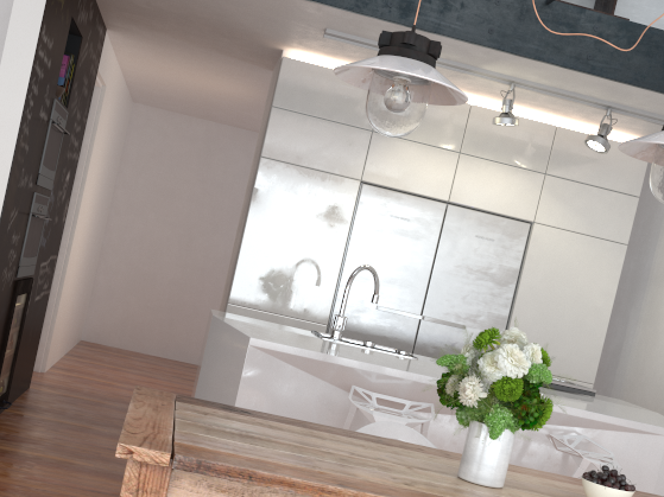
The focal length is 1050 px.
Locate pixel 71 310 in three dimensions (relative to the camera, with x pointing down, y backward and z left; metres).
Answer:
(0.54, -9.11, 2.27)

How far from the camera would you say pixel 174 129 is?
430 inches

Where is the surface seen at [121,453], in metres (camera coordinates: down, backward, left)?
(0.46, -2.31, 0.47)

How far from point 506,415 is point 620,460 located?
2.19m

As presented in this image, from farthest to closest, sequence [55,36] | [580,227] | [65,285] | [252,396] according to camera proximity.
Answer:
[65,285]
[580,227]
[55,36]
[252,396]

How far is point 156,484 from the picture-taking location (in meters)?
2.36

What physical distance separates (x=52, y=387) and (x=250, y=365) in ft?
11.0

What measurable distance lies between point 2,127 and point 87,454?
1789 millimetres

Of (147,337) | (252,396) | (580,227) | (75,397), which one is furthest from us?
(147,337)

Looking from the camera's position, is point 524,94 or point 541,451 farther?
point 524,94

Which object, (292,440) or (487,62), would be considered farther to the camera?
(487,62)

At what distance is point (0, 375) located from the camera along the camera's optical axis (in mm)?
5616

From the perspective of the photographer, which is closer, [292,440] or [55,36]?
[292,440]

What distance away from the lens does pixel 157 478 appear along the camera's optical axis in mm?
2357

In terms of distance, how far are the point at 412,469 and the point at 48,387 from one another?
5.02 metres

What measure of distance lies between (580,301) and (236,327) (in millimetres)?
2833

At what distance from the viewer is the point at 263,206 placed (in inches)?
254

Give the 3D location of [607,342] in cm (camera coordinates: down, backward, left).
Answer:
(65, -733, -191)

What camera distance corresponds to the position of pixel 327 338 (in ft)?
16.7

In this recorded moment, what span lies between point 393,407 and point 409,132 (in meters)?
2.12

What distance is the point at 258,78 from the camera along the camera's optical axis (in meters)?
7.83

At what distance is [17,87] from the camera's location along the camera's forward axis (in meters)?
4.78

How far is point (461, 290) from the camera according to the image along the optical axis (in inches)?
261
